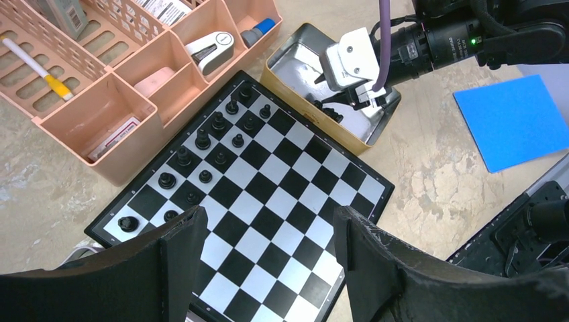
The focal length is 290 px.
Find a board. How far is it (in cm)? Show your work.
Location: (289, 176)
Endpoints: (162, 151), (341, 286)
Size in pixels = √((341 - 162)² + (286 - 151)²) = 224 px
Actual size ≈ 27.7 cm
Depth = focal length · actual size / size in pixels = 290 · 27.7 / 224 = 35.9 cm
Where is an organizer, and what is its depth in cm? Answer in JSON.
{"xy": [125, 46], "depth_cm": 39.1}
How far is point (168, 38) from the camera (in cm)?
32.9
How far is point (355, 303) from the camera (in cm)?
11.5
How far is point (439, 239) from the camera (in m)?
0.436
